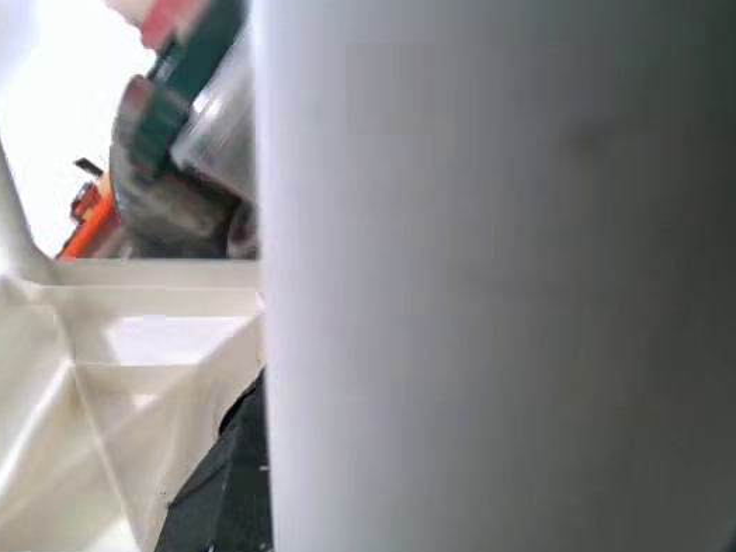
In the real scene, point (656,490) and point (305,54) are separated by 0.058 meters, point to point.
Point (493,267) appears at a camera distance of 0.052 meters.
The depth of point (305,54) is 0.054 meters.
